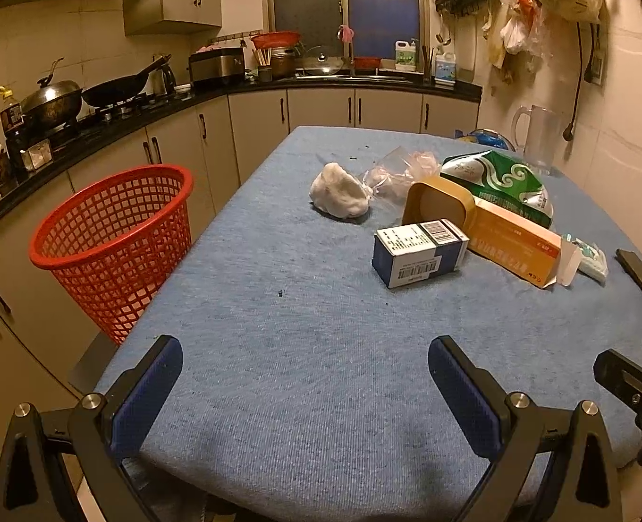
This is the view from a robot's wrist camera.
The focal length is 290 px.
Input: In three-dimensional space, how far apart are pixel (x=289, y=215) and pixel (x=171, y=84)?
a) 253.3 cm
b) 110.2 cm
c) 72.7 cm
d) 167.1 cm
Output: d) 167.1 cm
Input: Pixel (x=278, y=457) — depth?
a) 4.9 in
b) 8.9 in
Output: a) 4.9 in
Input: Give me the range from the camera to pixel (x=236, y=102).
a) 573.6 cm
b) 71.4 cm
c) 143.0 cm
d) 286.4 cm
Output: c) 143.0 cm
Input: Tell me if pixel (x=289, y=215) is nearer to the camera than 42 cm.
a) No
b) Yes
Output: b) Yes
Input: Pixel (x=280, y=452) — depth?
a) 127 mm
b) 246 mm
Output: a) 127 mm
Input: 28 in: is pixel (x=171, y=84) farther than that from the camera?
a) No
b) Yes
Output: b) Yes
